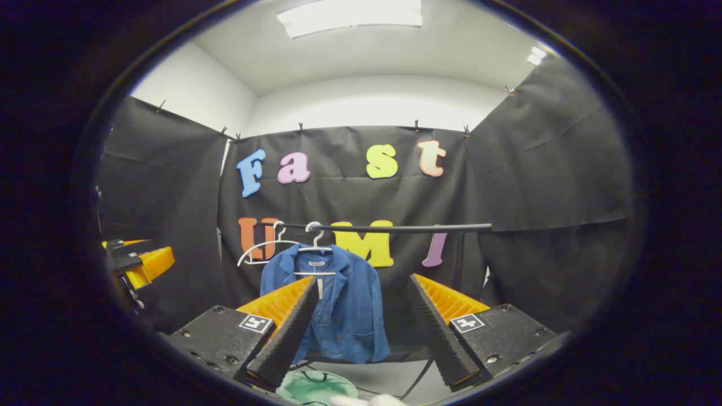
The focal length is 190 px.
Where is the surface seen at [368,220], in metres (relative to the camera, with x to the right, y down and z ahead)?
(0.033, 0.083, 1.033)

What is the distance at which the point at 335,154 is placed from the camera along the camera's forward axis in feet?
3.65

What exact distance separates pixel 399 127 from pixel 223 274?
176.6 centimetres

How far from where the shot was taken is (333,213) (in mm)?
1044

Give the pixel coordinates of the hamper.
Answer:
(316,385)

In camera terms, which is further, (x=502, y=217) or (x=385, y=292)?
(x=385, y=292)

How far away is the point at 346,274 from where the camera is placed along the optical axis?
0.55 metres

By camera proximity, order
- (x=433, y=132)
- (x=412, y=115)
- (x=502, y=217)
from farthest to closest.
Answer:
(x=412, y=115) > (x=433, y=132) > (x=502, y=217)

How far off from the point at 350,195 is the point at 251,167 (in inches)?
29.24

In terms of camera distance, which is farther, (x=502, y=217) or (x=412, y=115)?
(x=412, y=115)

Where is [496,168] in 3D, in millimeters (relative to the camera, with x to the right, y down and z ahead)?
(802, -261, 836)

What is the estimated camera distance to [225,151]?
1.06 meters

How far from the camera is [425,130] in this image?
3.763 feet

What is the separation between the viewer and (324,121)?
1523 mm

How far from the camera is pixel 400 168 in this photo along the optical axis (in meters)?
1.08

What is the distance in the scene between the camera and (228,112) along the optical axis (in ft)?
4.26

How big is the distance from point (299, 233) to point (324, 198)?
0.911ft

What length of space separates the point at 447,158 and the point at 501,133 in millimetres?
441

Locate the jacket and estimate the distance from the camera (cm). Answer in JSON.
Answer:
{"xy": [343, 316], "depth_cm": 53.9}

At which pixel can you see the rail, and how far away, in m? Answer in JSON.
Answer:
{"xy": [395, 228], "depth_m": 0.457}
